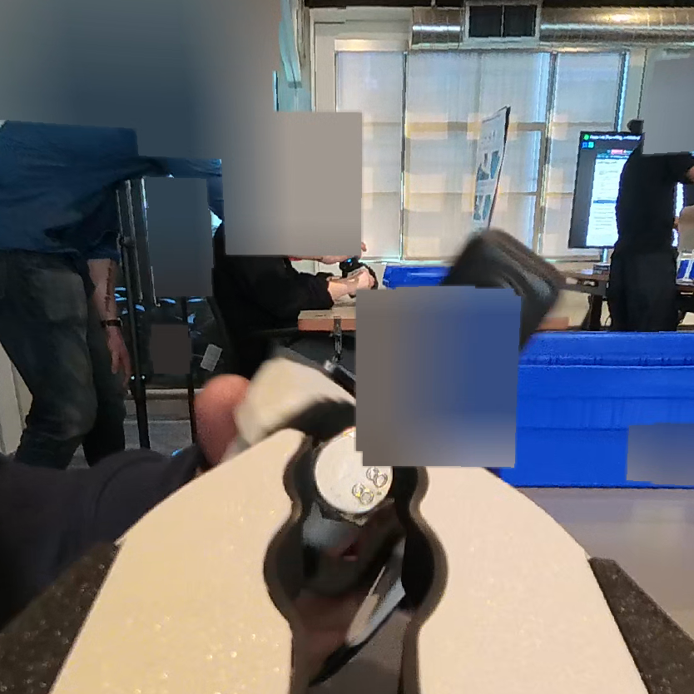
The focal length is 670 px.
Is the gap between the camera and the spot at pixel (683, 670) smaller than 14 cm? Yes.
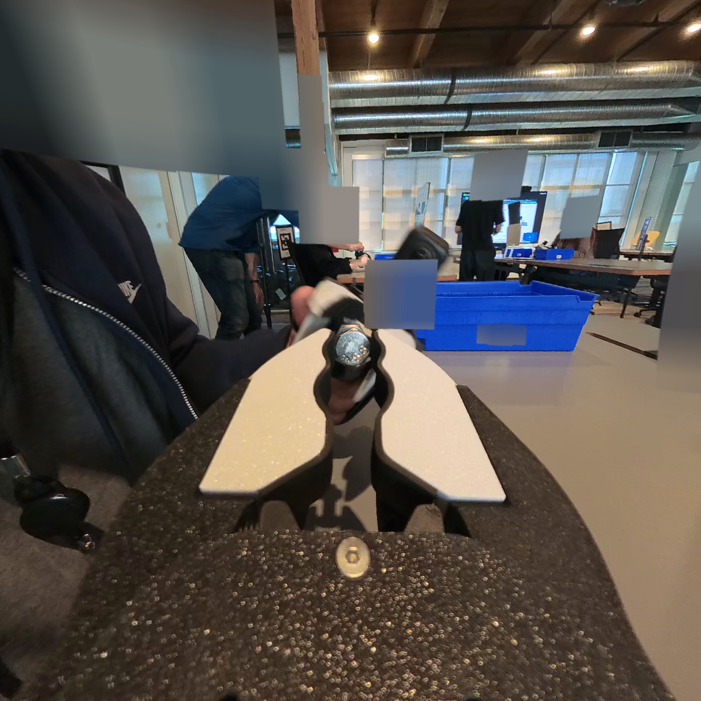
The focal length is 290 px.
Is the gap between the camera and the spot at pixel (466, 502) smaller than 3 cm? No.
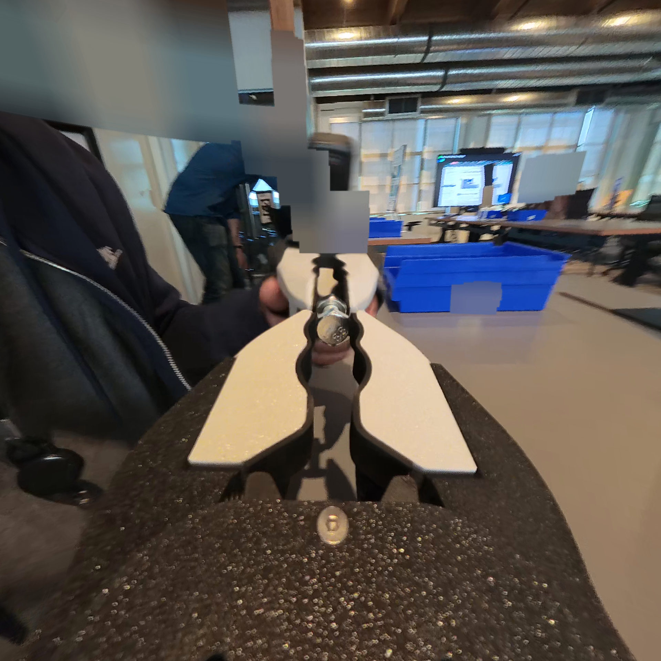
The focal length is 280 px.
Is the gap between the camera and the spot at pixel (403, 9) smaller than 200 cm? No.
